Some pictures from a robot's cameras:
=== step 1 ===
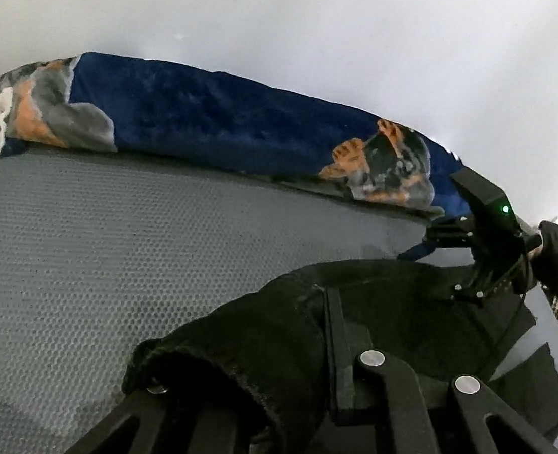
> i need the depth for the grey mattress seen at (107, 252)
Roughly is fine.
approx. 25cm
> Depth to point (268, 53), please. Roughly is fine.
approx. 35cm
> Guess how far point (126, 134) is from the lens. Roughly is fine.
approx. 28cm
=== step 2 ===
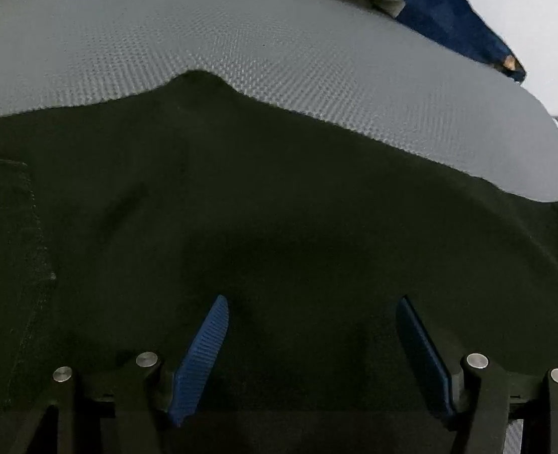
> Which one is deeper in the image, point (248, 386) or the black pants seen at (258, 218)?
the black pants seen at (258, 218)
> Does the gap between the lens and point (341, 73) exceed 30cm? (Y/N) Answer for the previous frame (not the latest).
Y
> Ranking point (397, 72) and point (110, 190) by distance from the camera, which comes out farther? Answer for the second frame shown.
point (397, 72)
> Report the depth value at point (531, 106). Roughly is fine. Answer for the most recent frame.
approx. 44cm
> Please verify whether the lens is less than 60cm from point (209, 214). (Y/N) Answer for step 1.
Y
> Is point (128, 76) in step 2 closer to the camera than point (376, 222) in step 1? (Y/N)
Y
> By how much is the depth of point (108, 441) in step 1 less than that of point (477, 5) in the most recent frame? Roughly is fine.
35cm
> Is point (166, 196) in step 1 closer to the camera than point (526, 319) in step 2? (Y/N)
N
